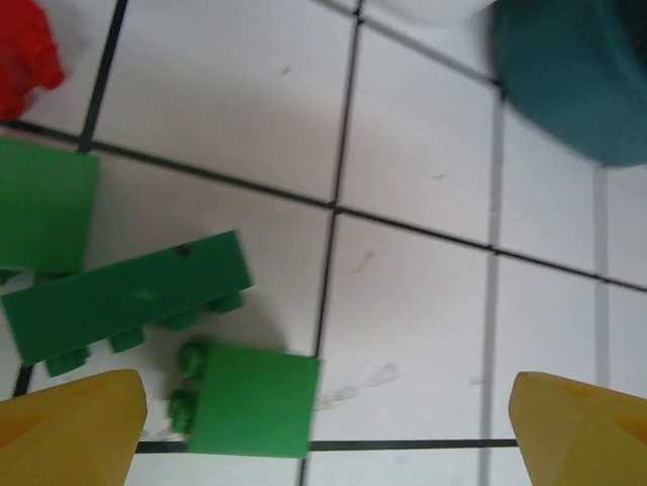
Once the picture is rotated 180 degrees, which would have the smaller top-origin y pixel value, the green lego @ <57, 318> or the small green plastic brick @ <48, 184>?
The green lego.

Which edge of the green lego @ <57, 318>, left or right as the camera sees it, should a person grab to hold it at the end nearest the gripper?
Right.

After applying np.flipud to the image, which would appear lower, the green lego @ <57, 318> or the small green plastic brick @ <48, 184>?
The small green plastic brick.

